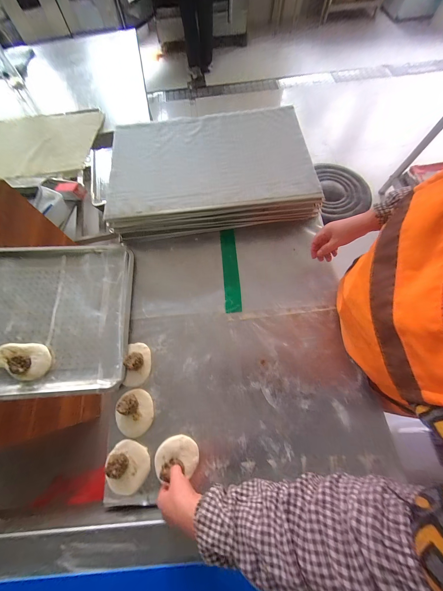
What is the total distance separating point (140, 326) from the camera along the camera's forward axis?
0.55 metres

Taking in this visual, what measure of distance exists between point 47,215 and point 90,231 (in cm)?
28.8

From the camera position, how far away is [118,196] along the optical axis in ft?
1.93

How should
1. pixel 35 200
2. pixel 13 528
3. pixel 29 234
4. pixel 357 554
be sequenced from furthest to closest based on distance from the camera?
pixel 35 200 > pixel 29 234 > pixel 13 528 > pixel 357 554

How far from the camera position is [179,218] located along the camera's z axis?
58.1 cm

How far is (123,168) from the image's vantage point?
621 mm

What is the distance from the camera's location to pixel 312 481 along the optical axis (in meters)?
0.27

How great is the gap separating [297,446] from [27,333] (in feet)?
2.29

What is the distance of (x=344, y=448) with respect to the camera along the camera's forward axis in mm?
451

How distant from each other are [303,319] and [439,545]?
41.3 centimetres

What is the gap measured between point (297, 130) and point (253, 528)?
94.1cm

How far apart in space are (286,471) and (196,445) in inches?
7.40

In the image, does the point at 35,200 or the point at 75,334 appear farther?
the point at 35,200

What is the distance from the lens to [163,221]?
0.59m

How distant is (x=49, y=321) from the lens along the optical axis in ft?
1.76

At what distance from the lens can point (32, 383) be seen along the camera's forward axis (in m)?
0.47

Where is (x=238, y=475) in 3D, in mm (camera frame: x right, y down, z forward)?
(33, 364, 433)

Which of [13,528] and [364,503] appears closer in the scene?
[364,503]

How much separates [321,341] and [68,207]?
5.547ft

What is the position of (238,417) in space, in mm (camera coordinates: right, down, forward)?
(35, 270, 473)

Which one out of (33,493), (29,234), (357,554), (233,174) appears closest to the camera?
(357,554)

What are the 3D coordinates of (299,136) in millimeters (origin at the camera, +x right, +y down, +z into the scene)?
(246, -508, 689)

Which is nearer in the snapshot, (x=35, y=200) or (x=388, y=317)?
(x=388, y=317)
